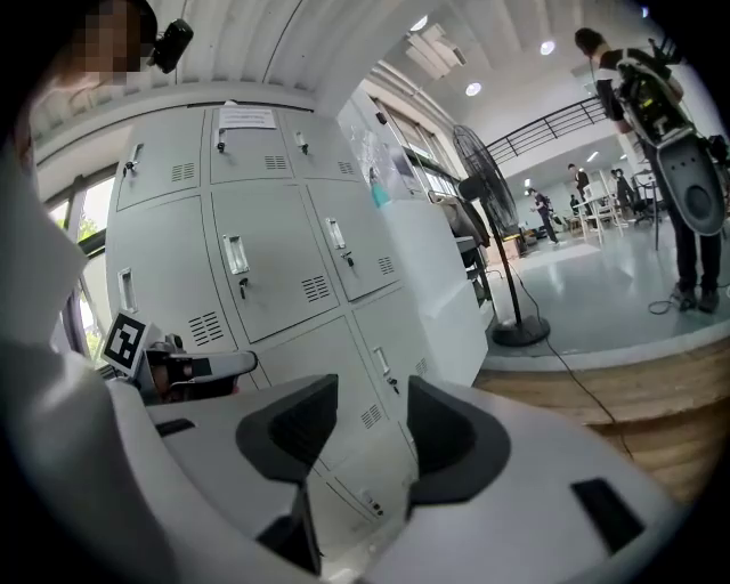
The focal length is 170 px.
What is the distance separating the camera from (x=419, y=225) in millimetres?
764

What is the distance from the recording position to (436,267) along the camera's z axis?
790 mm

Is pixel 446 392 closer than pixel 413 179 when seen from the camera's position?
Yes

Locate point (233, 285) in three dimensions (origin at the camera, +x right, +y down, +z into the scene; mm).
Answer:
(-324, -18, 350)

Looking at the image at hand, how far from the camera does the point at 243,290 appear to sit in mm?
360

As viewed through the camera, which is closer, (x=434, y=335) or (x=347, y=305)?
(x=347, y=305)

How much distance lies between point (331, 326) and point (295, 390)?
1.380ft

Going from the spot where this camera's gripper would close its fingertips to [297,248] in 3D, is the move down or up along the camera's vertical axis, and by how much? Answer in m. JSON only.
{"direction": "up", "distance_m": 0.181}

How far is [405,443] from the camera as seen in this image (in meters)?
0.561

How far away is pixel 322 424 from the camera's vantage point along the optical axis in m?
0.078

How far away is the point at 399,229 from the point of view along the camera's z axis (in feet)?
2.299

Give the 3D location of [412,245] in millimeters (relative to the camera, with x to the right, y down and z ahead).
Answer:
(184, -201, 704)

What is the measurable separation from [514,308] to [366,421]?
1160 mm

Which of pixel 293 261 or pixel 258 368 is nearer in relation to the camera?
pixel 258 368

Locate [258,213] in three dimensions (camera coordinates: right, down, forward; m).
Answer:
(-0.305, -0.219, 0.404)

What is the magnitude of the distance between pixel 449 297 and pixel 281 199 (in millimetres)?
811

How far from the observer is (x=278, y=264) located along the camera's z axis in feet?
1.388

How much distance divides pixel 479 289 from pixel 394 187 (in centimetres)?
125.3

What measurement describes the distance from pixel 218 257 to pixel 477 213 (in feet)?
9.127

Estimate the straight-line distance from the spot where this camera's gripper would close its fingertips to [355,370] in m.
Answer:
0.440

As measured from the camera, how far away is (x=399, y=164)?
1.723 metres

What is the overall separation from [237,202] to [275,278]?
24.5cm

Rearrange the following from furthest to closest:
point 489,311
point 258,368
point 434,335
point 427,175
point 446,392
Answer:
point 427,175, point 489,311, point 434,335, point 258,368, point 446,392

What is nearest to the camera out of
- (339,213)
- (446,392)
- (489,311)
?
(446,392)

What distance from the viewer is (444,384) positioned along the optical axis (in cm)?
7.3

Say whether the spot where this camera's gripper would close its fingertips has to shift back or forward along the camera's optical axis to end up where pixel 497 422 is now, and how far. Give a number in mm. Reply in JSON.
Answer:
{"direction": "back", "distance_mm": 69}

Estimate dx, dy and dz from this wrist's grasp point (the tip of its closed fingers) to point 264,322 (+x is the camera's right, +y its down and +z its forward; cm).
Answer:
(-24.8, 1.8, 27.3)
